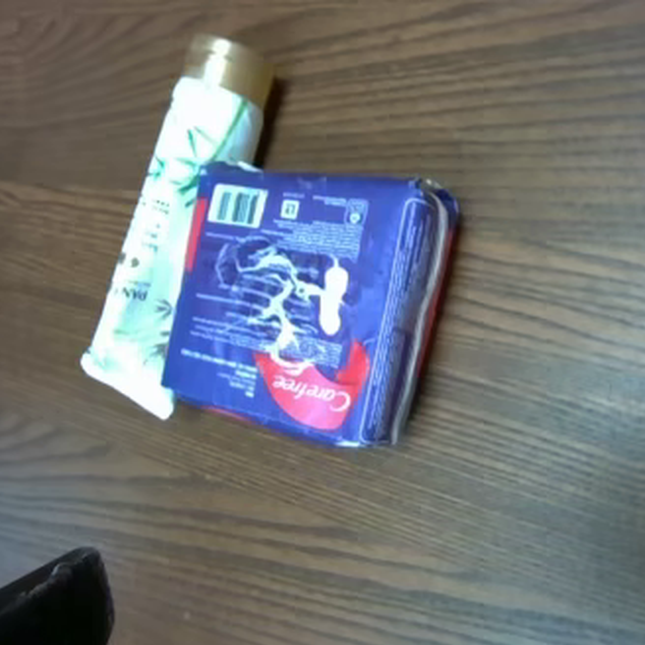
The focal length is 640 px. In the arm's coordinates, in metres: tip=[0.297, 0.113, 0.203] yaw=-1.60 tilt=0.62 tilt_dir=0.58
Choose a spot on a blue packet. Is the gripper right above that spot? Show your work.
Blue packet: pixel (317, 252)
Going straight down, the gripper lands at: (590, 458)
Offset right in the image ≈ -0.112 m
Offset up in the image ≈ 0.091 m
Image right, in the arm's axes = (cos(yaw), sin(yaw)) = (cos(-1.60), sin(-1.60)) = (-0.029, -1.000)
Image up, in the arm's axes = (-sin(yaw), cos(yaw)) = (1.000, -0.029)
Move = offset right × image right + offset up × image up = -0.112 × (-0.029, -1.000) + 0.091 × (1.000, -0.029) = (0.094, 0.109) m
Goal = tip + move = (0.297, 0.113) + (0.094, 0.109) = (0.391, 0.222) m
Distance to move = √(0.094² + 0.109²) = 0.144 m
Lined up (within 0.02 m)? 0.144 ≥ 0.02, so no
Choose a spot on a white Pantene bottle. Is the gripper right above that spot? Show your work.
White Pantene bottle: pixel (213, 120)
Going straight down, the gripper lands at: (590, 458)
Offset right in the image ≈ -0.188 m
Offset up in the image ≈ 0.172 m
Image right, in the arm's axes = (cos(yaw), sin(yaw)) = (cos(-1.60), sin(-1.60)) = (-0.029, -1.000)
Image up, in the arm's axes = (-sin(yaw), cos(yaw)) = (1.000, -0.029)
Move = offset right × image right + offset up × image up = -0.188 × (-0.029, -1.000) + 0.172 × (1.000, -0.029) = (0.177, 0.183) m
Goal = tip + move = (0.297, 0.113) + (0.177, 0.183) = (0.474, 0.296) m
Distance to move = √(0.177² + 0.183²) = 0.255 m
Lined up (within 0.02 m)? 0.255 ≥ 0.02, so no
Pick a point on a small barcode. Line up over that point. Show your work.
Small barcode: pixel (238, 203)
Going straight down, the gripper lands at: (590, 458)
Offset right in the image ≈ -0.157 m
Offset up in the image ≈ 0.118 m
Image right, in the arm's axes = (cos(yaw), sin(yaw)) = (cos(-1.60), sin(-1.60)) = (-0.029, -1.000)
Image up, in the arm's axes = (-sin(yaw), cos(yaw)) = (1.000, -0.029)
Move = offset right × image right + offset up × image up = -0.157 × (-0.029, -1.000) + 0.118 × (1.000, -0.029) = (0.123, 0.154) m
Goal = tip + move = (0.297, 0.113) + (0.123, 0.154) = (0.420, 0.267) m
Distance to move = √(0.123² + 0.154²) = 0.197 m
Lined up before moving (within 0.02 m)? 0.197 ≥ 0.02, so no
